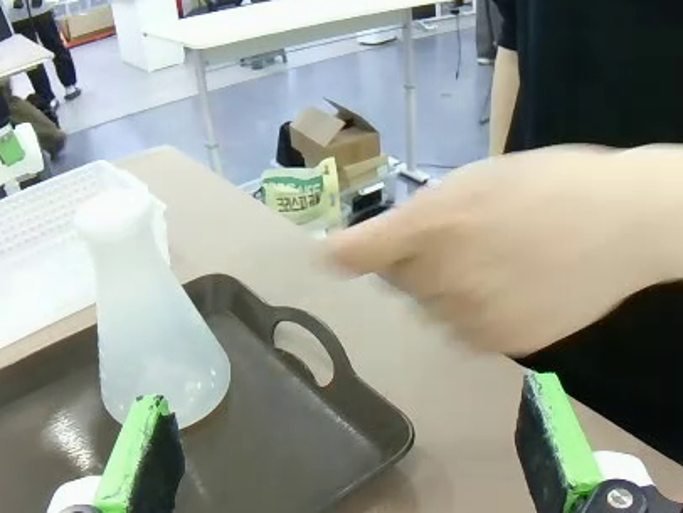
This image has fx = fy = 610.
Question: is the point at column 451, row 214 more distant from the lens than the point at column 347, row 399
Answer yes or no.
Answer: No

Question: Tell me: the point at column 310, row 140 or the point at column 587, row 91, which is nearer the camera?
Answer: The point at column 587, row 91

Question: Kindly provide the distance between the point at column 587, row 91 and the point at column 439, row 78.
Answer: Around 3928 millimeters

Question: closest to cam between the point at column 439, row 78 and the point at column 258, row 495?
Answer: The point at column 258, row 495

